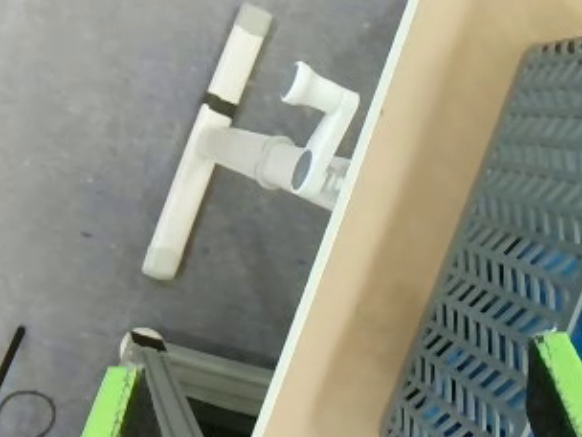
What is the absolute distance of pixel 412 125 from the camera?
39.7 cm

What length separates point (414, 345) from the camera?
42.1 cm

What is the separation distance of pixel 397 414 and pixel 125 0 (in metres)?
0.959

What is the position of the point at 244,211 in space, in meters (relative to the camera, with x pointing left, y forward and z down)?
(0.088, 1.291, -0.012)

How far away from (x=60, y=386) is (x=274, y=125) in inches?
25.16

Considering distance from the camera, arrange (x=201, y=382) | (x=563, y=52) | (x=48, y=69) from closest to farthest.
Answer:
1. (x=563, y=52)
2. (x=48, y=69)
3. (x=201, y=382)

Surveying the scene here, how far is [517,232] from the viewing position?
0.361m

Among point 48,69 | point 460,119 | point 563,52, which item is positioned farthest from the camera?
point 48,69

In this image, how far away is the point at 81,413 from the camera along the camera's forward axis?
4.140 feet

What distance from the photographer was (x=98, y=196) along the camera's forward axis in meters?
1.203

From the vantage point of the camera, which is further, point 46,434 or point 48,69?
point 46,434

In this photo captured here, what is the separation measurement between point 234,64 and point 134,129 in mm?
211

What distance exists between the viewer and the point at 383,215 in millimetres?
403

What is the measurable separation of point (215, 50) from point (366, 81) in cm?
30.4

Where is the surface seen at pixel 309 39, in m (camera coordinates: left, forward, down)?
(-0.032, 1.267, -0.334)

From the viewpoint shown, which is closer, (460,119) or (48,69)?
(460,119)

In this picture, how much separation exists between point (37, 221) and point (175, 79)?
13.87 inches

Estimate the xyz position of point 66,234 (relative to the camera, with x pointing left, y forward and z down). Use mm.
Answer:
(402, 1196, 34)

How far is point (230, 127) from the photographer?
46.56 inches

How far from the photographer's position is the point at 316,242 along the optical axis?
134.4 centimetres

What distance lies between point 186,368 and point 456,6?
95.6 cm

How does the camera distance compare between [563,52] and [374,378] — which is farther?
[374,378]

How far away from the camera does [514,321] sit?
1.113 feet
